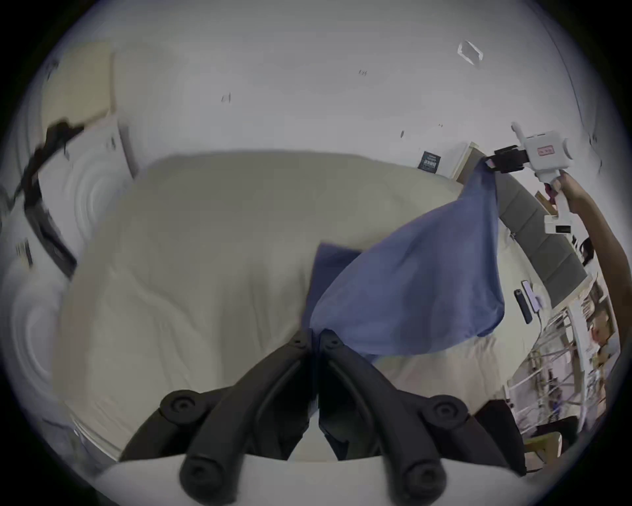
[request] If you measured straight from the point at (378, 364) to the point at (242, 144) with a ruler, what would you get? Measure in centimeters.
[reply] 106.8 centimeters
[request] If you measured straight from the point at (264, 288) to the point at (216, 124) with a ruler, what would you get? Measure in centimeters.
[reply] 90.3 centimeters
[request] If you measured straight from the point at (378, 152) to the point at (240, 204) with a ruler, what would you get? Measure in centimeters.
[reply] 90.1 centimeters
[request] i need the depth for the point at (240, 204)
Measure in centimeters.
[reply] 49.8 centimeters
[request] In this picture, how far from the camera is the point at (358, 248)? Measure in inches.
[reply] 17.6 inches
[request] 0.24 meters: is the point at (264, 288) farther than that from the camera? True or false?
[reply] true
